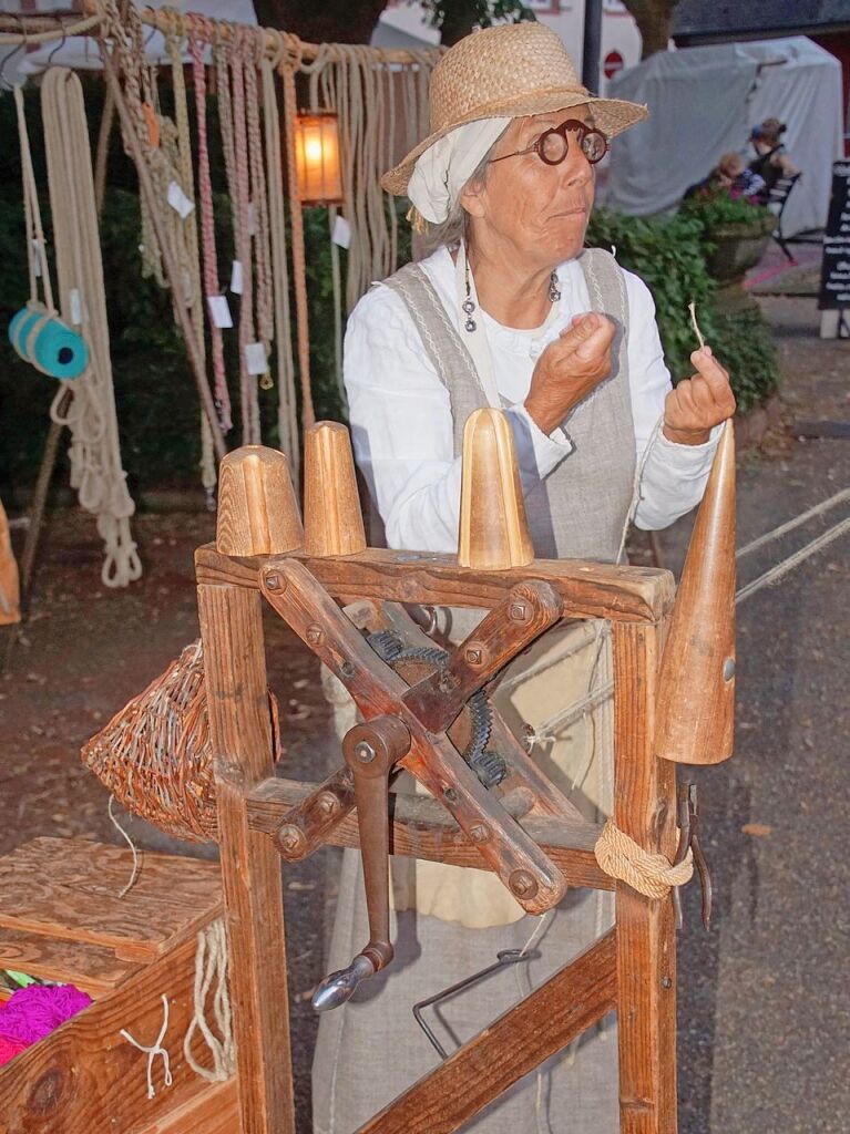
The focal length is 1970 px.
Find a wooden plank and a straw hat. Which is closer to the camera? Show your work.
Wooden plank: pixel (464, 581), depth ≈ 190.4 cm
Straw hat: pixel (509, 88), depth ≈ 235.2 cm
Depths: 190.4 < 235.2
Closer: wooden plank
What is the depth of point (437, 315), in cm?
241.1
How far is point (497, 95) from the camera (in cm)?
235.5
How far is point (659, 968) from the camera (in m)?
1.914
